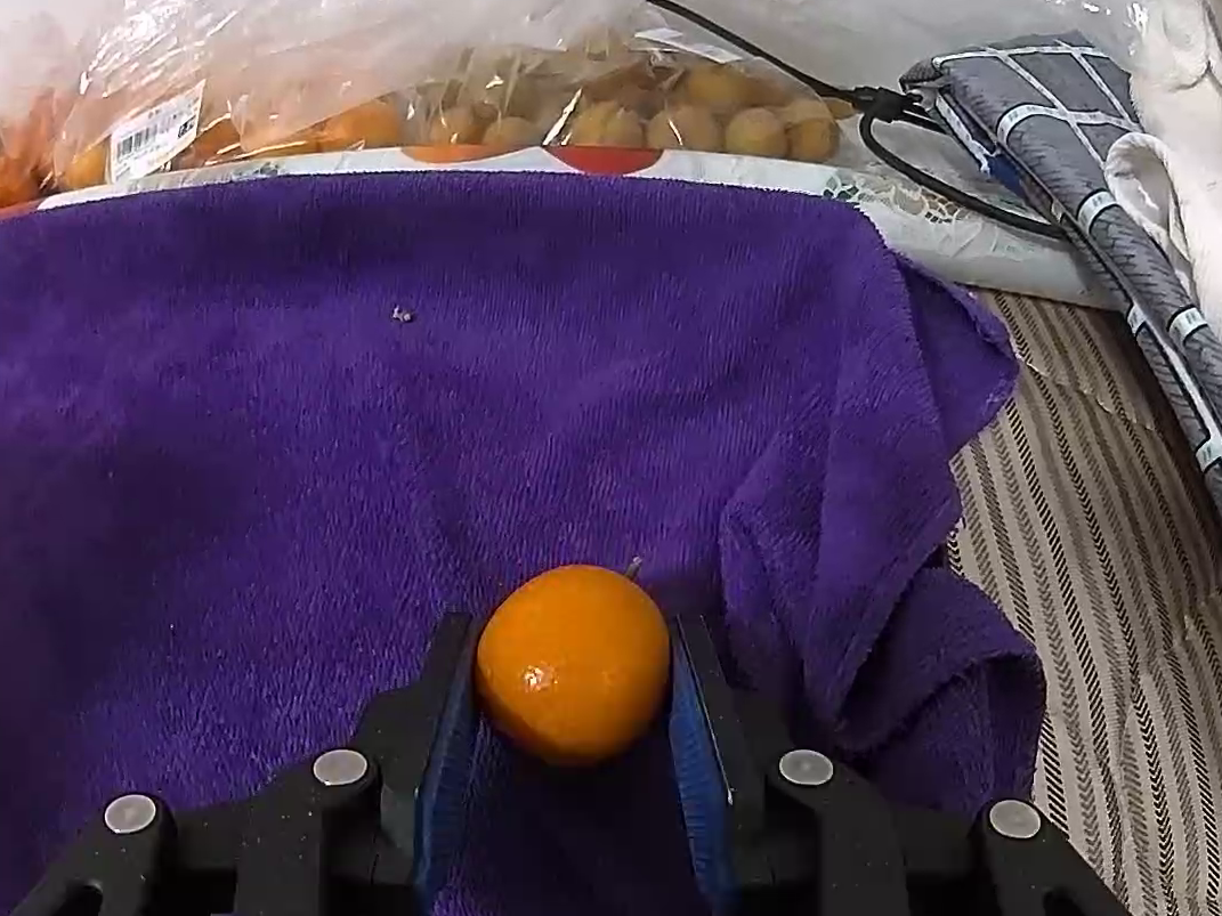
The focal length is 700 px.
Question: Does the grey cloth or the smaller orange at pixel column 574, row 655 sit farther from the camera?
Answer: grey cloth

Question: Check whether the smaller orange at pixel column 574, row 655 measures more than 6 cm from side to side.
Answer: no

Question: For this image, determine the depth of the purple towel. [cm] Digits only.
Answer: 16.3

